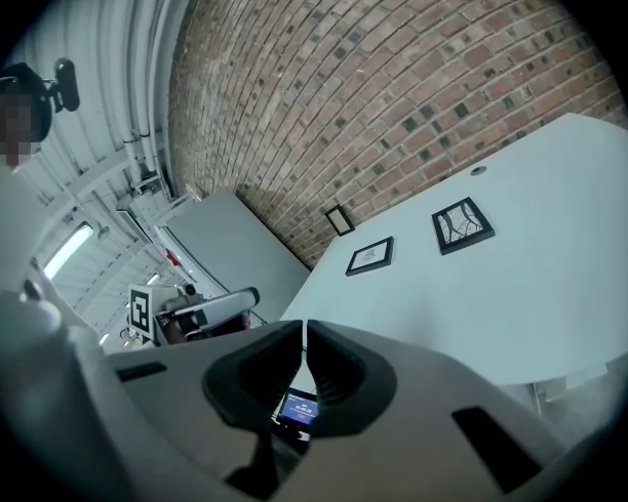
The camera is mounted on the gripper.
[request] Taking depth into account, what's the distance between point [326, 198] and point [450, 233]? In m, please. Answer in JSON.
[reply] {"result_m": 0.591}
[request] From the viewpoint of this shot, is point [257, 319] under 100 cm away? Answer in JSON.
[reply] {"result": true}
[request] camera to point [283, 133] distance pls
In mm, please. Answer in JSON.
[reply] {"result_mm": 615}
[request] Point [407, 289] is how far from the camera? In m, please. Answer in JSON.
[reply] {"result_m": 0.288}
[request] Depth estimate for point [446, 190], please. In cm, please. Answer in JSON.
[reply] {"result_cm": 39.5}
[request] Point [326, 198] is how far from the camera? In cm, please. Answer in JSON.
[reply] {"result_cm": 76.7}
